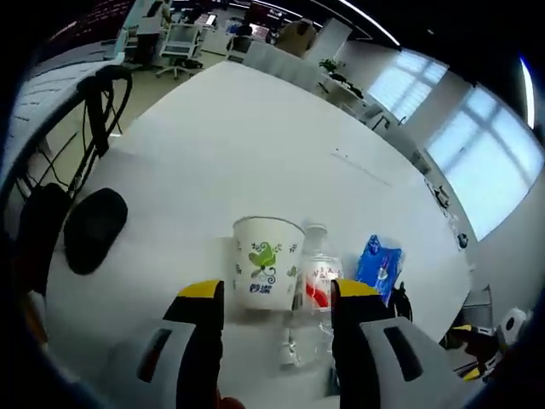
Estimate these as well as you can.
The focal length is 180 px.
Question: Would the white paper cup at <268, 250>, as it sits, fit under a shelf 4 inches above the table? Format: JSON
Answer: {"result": true}

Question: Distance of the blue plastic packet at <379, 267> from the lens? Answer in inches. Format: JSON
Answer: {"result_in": 8.9}

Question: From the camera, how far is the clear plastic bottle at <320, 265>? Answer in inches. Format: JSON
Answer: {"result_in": 6.5}

